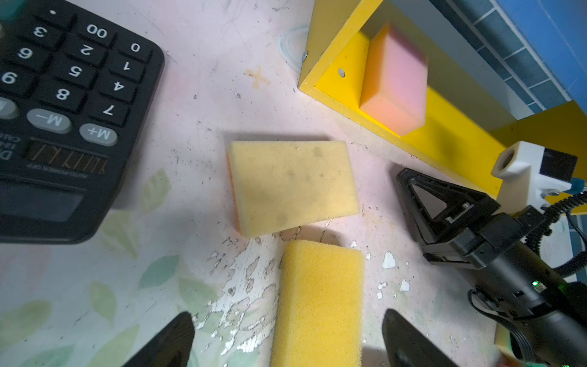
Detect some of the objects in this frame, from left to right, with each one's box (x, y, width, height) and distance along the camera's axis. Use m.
1. black calculator: [0, 0, 164, 244], 0.123 m
2. yellow sponge: [228, 141, 132, 97], 0.167 m
3. yellow sponge: [271, 240, 94, 127], 0.159 m
4. yellow box: [298, 0, 289, 198], 0.223 m
5. pink sponge: [360, 24, 68, 112], 0.216 m

